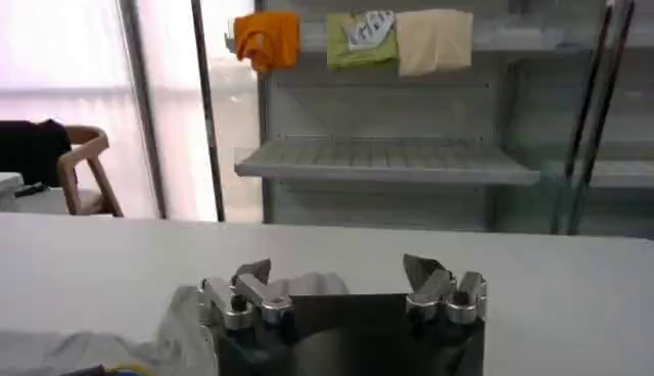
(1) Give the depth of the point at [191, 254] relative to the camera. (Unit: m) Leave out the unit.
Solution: 0.420
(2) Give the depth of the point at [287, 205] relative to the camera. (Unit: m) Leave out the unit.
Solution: 1.463
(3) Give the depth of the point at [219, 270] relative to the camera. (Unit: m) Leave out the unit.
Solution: 0.388
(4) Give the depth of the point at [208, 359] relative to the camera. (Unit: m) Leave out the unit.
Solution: 0.269
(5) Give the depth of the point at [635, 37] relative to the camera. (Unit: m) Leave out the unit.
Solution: 0.832
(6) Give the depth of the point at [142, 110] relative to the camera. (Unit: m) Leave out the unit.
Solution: 1.680
